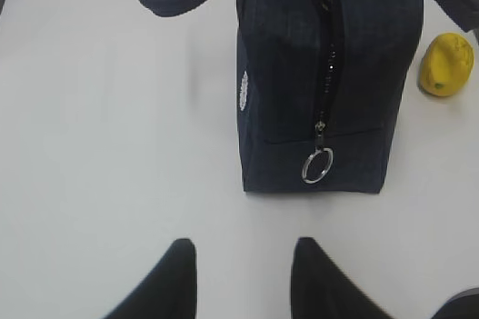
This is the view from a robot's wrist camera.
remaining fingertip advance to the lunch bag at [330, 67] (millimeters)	184
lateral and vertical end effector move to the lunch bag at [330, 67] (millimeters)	56 right, 25 up
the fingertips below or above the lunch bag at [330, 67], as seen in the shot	below
